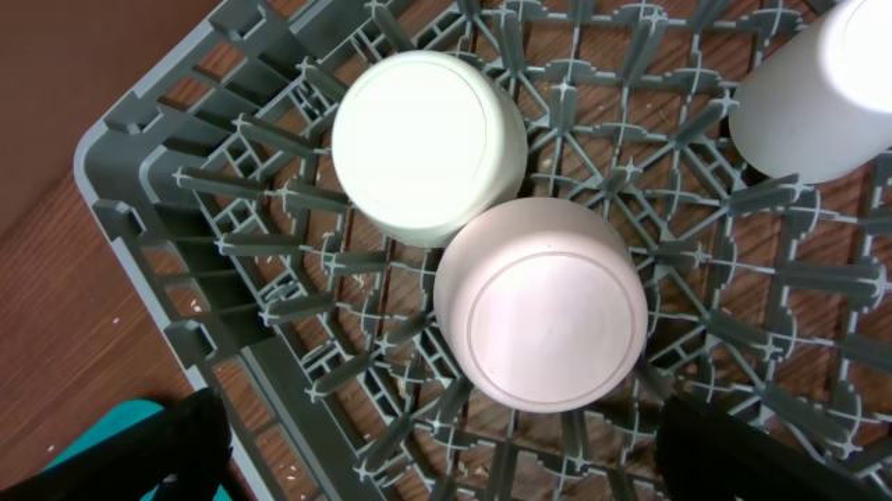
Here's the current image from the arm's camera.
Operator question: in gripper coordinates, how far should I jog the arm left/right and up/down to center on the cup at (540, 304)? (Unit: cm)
Aligning the claw with the cup at (540, 304) in the gripper's own frame takes 4.6 centimetres to the right and 4.3 centimetres down.
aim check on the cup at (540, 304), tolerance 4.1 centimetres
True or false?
False
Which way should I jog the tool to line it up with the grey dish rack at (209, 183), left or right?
The grey dish rack at (209, 183) is positioned to the gripper's left.
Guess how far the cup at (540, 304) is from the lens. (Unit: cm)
Relative to the camera, the cup at (540, 304) sits at a depth of 21.7 centimetres.
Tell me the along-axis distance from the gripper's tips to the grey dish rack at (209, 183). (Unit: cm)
In the gripper's forward direction, the gap from the tips to the grey dish rack at (209, 183) measures 21.3 centimetres.
